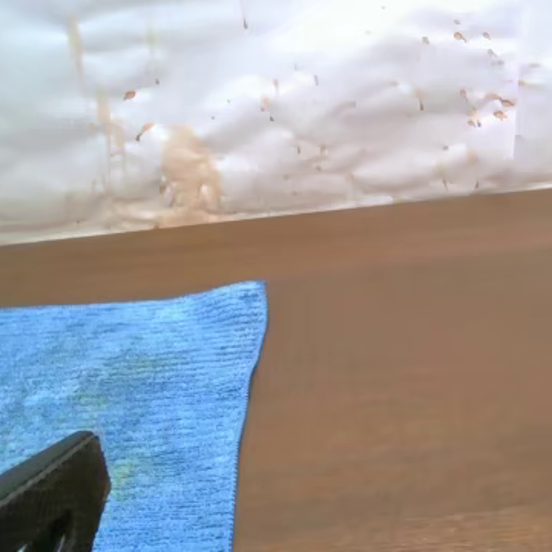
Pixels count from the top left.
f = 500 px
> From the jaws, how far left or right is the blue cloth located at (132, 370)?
That's 158 millimetres to the left.
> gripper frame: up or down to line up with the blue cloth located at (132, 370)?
You'd move down.
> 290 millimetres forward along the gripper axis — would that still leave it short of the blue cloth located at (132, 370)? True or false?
False.
